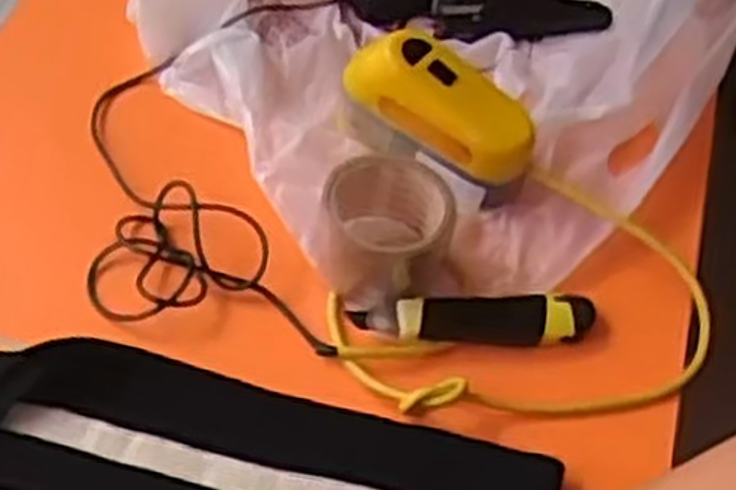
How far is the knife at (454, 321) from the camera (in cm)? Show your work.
Opposite edges: (345, 321), (596, 321)
Physical size across the line of sight ≈ 17.5 cm
Size in pixels = 596 - 345 = 251 px
Focal length ≈ 1140 px
Distance from the camera = focal length · physical size / size in pixels = 1140 · 17.5 / 251 = 79.5 cm
